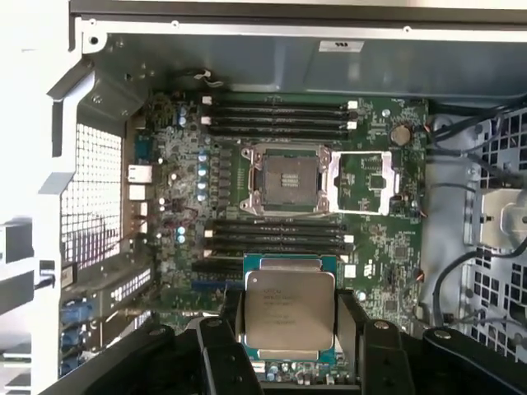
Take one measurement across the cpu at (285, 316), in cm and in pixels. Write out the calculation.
Real span ≈ 5.0 cm
Endpoints: (285, 359), (287, 255)
Apparent span = √((287 - 285)² + (359 - 255)²) = 104 px
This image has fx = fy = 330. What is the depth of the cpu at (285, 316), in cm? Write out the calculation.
Distance from the camera = focal length · real span / apparent span = 330 · 5.0 / 104 = 15.9 cm
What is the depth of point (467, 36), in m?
0.19
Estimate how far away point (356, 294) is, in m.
0.35
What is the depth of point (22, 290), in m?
0.34
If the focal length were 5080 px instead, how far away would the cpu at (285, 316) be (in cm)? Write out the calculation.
Distance from the camera = focal length · real span / apparent span = 5080 · 5.0 / 104 = 244.2 cm
